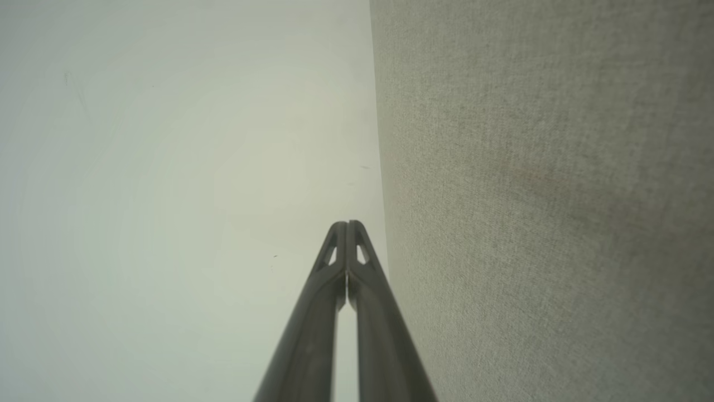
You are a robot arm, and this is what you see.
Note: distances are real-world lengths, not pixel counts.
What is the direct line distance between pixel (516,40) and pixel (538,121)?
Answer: 1.4 inches
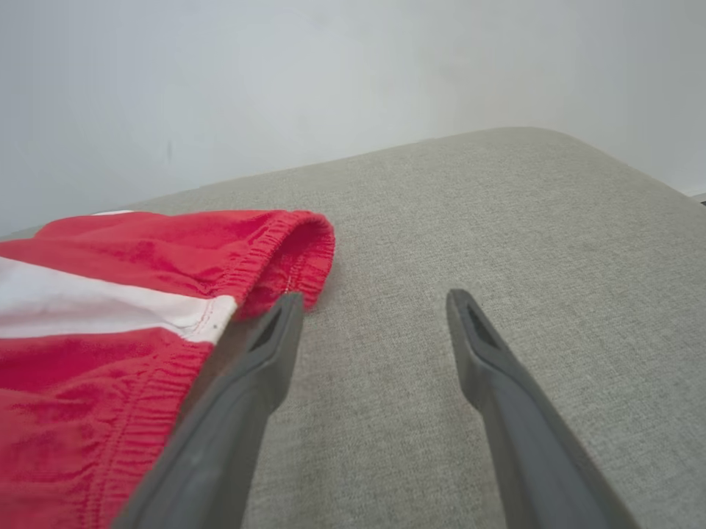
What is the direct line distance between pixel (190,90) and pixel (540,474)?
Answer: 20.8 inches
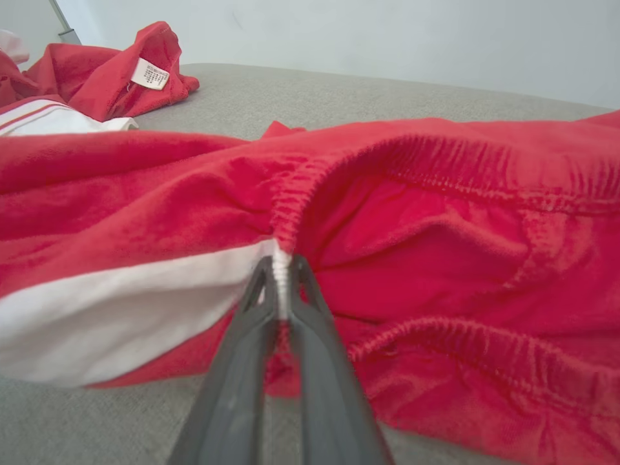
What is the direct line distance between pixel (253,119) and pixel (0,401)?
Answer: 8.9 inches
